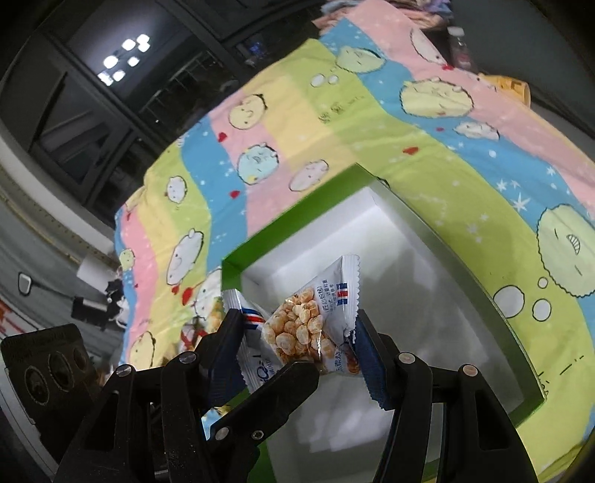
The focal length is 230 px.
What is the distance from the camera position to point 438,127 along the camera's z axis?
0.282 meters

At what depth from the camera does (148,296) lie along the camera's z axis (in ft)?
1.866

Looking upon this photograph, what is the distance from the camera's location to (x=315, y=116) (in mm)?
439

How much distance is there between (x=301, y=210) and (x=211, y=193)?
15.38 inches

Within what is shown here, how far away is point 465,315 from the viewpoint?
151 mm

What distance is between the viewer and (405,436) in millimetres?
41

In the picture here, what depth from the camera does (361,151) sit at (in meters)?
0.357

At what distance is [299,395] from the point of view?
8.7cm

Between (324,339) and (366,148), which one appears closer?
(324,339)

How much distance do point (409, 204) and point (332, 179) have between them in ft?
0.340

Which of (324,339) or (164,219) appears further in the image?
(164,219)

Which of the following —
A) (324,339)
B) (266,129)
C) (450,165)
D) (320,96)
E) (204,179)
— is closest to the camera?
(324,339)

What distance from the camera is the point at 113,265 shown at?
3.743 feet

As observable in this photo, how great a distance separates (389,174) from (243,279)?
0.819ft

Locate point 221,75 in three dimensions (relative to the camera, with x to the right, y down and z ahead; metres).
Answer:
(-0.387, -0.939, 0.888)

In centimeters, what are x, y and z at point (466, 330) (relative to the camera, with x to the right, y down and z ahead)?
(14.3, 6.4, 14.4)

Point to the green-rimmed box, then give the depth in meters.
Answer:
(286, 230), 0.268 meters

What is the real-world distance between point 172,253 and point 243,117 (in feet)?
1.379
